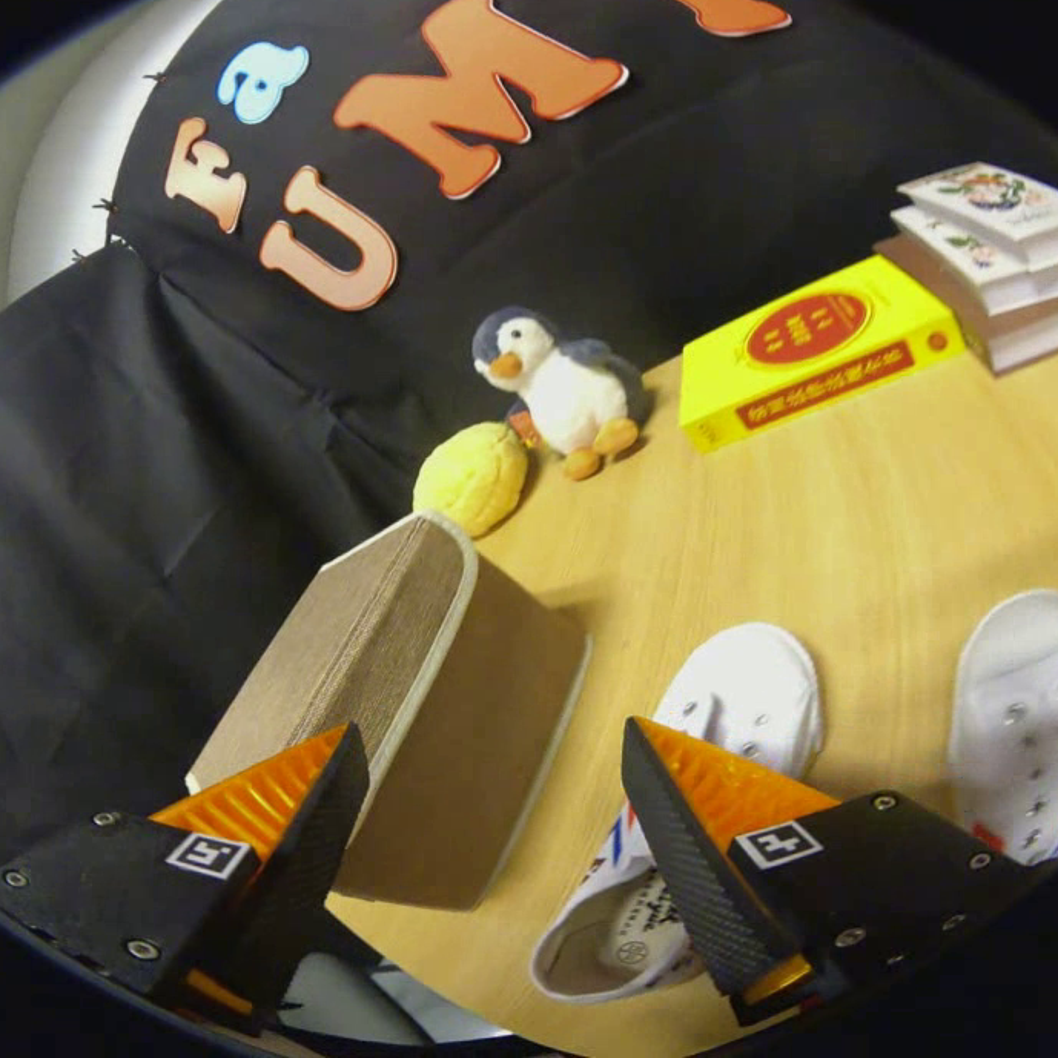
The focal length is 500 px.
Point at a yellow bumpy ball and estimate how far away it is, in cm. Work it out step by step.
Position in the image: (473, 479)
Edge pixels: (430, 453), (522, 497)
Size in pixels = √((522 - 430)² + (497 - 453)²) = 102 px
True size ≈ 13.0 cm
Distance from the camera = focal length · true size / size in pixels = 500 · 13.0 / 102 = 63.7 cm
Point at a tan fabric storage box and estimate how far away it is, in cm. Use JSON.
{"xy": [473, 750], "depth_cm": 25.9}
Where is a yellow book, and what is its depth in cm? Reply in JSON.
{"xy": [810, 346], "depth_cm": 33.4}
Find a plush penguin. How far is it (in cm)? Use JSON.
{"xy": [567, 389], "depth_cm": 51.5}
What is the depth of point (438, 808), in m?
0.233
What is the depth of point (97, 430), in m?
0.847
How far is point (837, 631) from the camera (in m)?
0.213
